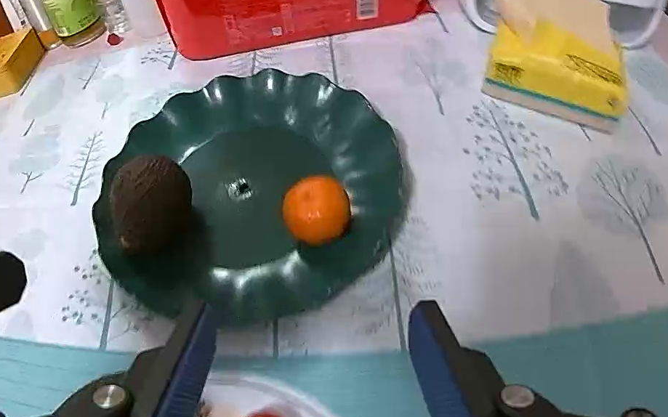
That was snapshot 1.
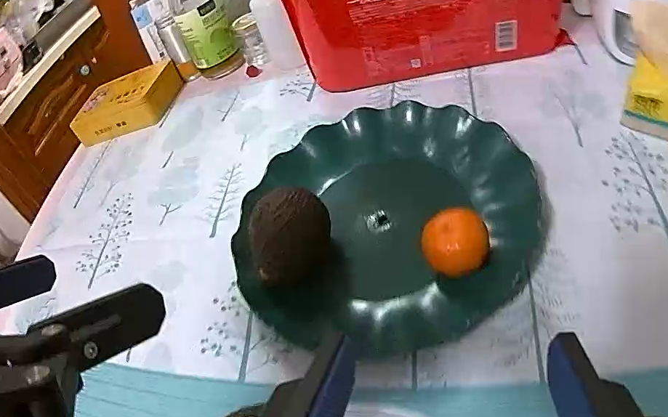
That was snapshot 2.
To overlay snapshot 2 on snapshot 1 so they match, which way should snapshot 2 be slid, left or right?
left
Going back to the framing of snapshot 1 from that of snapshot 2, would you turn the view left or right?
right
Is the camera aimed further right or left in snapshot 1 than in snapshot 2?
right
